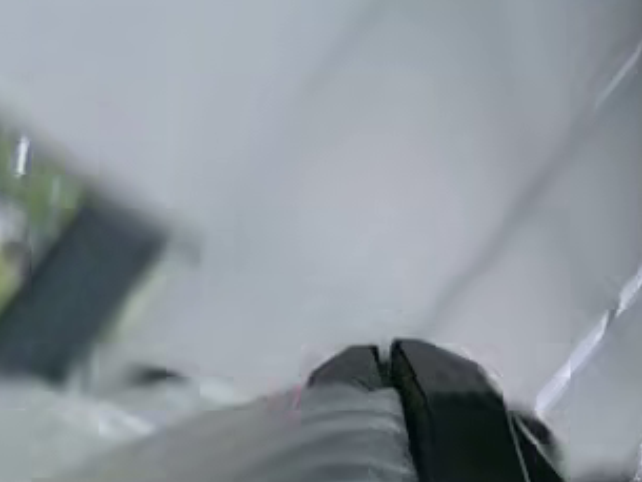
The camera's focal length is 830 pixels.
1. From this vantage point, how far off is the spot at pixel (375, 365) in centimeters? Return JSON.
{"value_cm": 9.2}
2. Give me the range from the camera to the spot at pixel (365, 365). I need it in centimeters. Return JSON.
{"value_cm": 9.2}
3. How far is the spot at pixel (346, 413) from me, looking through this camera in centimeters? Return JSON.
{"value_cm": 8.1}
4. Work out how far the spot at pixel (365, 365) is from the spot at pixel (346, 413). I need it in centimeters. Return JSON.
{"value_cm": 1.2}
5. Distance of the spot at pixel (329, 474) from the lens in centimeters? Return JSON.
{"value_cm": 7.7}
